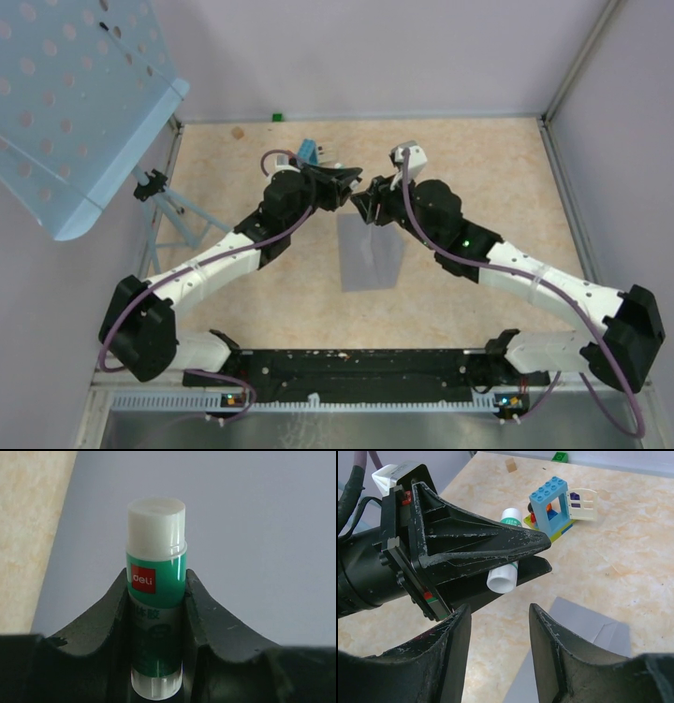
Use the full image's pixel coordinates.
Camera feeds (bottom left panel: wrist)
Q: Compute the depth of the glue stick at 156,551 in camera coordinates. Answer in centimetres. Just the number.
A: 10.1
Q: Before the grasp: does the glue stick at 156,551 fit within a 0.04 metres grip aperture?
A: Yes
